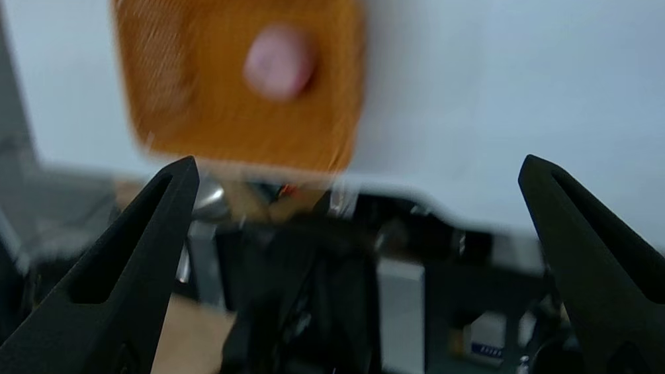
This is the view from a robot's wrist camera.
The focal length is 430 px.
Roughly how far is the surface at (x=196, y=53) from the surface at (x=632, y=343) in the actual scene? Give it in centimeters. roughly 51.6 centimeters
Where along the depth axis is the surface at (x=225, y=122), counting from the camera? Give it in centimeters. The surface at (x=225, y=122) sits about 50.3 centimeters away.
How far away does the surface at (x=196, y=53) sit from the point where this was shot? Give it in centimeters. Approximately 50.6 centimeters.
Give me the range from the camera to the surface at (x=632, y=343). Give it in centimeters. Around 7.9 centimeters.
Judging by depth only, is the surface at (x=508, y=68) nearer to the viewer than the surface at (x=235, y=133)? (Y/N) Y
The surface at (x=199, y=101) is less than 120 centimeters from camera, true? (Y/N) Y
